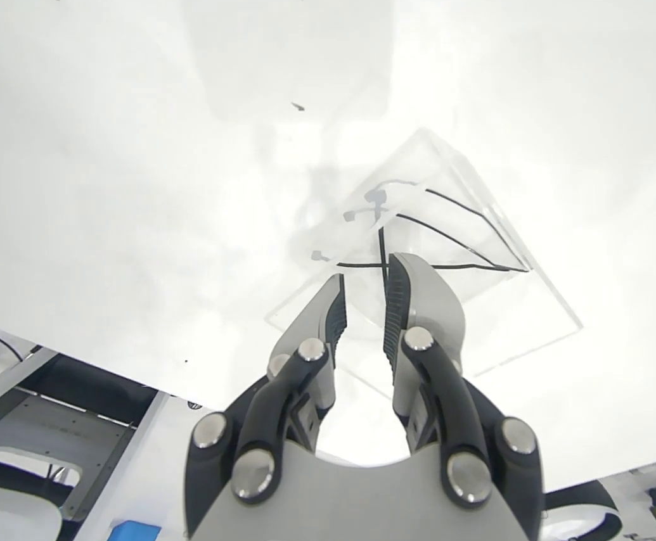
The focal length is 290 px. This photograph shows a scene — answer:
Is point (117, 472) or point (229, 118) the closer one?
point (229, 118)

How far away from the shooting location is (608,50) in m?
0.086

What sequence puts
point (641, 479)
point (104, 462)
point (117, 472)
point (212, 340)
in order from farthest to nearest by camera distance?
1. point (641, 479)
2. point (104, 462)
3. point (117, 472)
4. point (212, 340)

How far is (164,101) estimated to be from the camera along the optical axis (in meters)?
0.117

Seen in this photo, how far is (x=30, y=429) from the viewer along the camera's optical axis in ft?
1.867

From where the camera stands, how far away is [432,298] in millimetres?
95

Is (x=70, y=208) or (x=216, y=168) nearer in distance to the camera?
(x=216, y=168)

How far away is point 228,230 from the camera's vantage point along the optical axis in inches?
5.78

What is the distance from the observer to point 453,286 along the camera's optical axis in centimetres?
14.9

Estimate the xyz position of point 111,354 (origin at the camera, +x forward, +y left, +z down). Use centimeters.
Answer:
(21.6, 14.7, 5.8)

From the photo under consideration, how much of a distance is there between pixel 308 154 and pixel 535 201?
10.4 cm

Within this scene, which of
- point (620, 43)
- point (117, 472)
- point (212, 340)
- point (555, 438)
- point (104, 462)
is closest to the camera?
point (620, 43)

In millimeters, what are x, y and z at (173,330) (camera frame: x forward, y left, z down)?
(195, 97, 39)

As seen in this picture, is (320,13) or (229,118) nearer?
(320,13)

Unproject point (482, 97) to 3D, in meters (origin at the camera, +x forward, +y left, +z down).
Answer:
(0.099, -0.058, -0.065)

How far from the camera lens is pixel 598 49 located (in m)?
0.087

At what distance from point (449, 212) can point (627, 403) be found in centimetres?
23.4

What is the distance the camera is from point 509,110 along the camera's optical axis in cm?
10.0

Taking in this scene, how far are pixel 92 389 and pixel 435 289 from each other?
77.1cm

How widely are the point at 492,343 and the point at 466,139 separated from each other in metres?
0.131

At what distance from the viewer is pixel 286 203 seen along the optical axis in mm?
134

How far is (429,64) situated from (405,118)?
1.8cm

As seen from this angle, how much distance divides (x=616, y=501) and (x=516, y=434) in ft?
10.320
